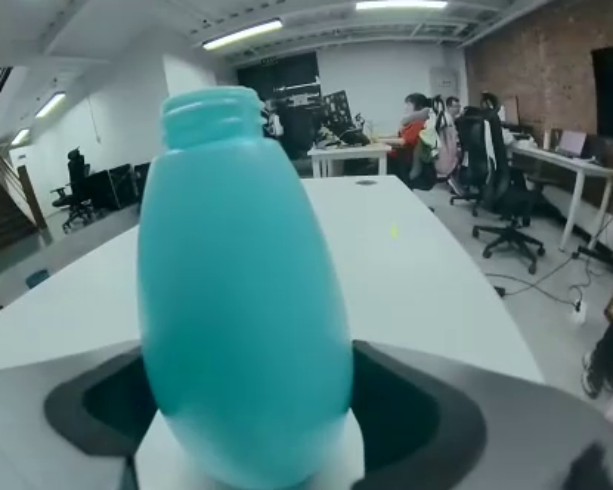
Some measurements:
**Question:** What's the depth of the bottle @ (241, 298) in this frame, in centimeters? A rough figure will do. Answer in JSON.
**Answer:** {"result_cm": 5}

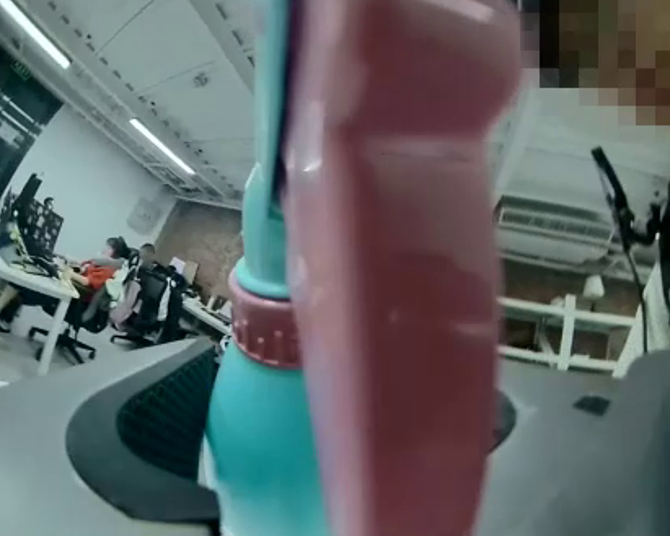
**Question:** What's the depth of the point at (158, 230) in this frame, in centimeters? A rough figure will do. Answer in JSON.
**Answer:** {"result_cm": 434}

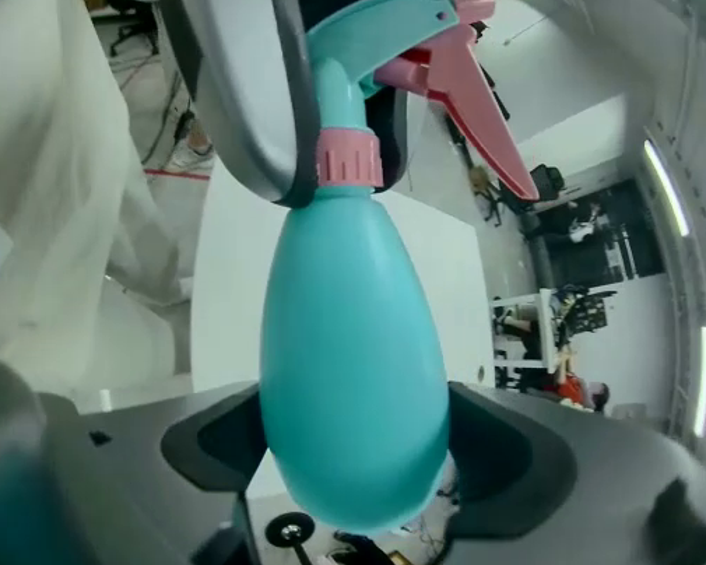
**Question:** What's the depth of the point at (429, 140) in this frame, in centimeters? A rough figure will do. Answer in JSON.
**Answer:** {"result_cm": 222}

